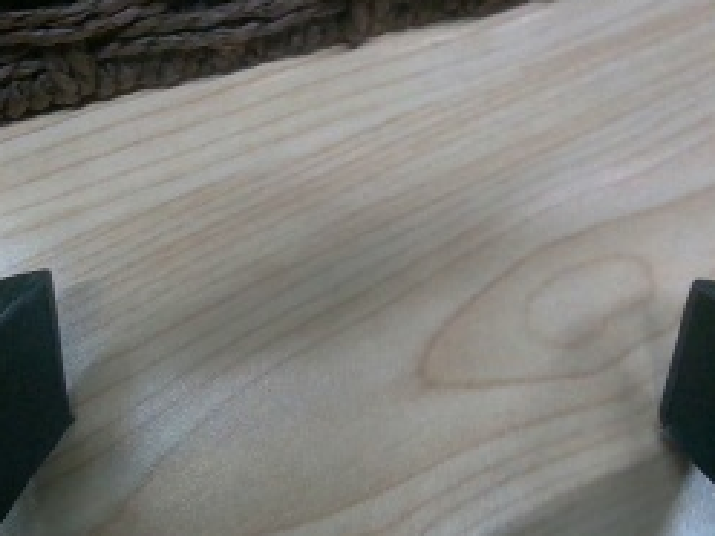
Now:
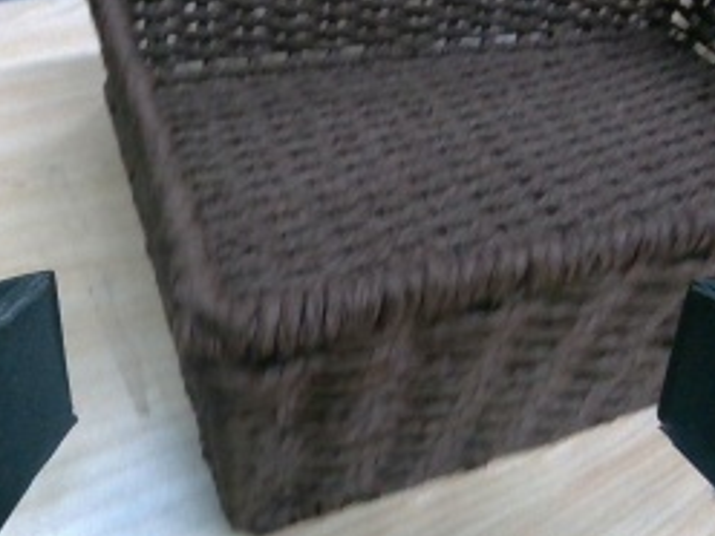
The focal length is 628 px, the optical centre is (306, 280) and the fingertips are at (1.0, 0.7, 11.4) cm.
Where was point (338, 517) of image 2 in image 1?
[110, 108]
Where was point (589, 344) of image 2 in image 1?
out of view
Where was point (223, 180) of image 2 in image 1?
out of view
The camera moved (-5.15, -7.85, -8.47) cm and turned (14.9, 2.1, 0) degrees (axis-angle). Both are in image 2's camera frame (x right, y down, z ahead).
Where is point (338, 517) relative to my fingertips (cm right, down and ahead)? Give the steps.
In image 1: (110, 108)
Lens distortion: small
Without the rotation = (110, 108) rotated by (-14.9, -2.1, 0) degrees = (92, 274)
Parallax in x = 92 - 338 = -246 px
Pixels from centre = 92 - 306 = -214 px
Depth = (focal length * move right - pixels from centre * move ahead) / parallax = (628 * (-5.15) - (-214) * (-8.47)) / (-246) = (-3234.2 - 1812.58) / (-246) = -5046.78 / (-246) = 20.5 cm
Right of the camera = (x - centre x) * depth / focal length = (338 - 306) * 20.5 / 628 = 1.0 cm
Down from the camera = (y - centre y) * depth / focal length = (517 - 280) * 20.5 / 628 = 7.7 cm
From the fingertips = (right, down, depth) - fingertips = (1.0, 7.7, 20.5) - (1.0, 0.7, 11.4) = (0.0, 7.0, 9.1) cm
Between the fingers? no
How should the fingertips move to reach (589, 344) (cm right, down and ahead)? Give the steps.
In image 1: out of view, so can't triangulate
Estimated depth: about 16.7 cm
Right of the camera = (x - centre x) * depth / focal length = (589 - 306) * 16.7 / 628 = 7.5 cm
Down from the camera = (y - centre y) * depth / focal length = (344 - 280) * 16.7 / 628 = 1.7 cm
From the fingertips = (right, down, depth) - fingertips = (7.5, 1.7, 16.7) - (1.0, 0.7, 11.4) = (6.5, 1.0, 5.3) cm
Between the fingers? no
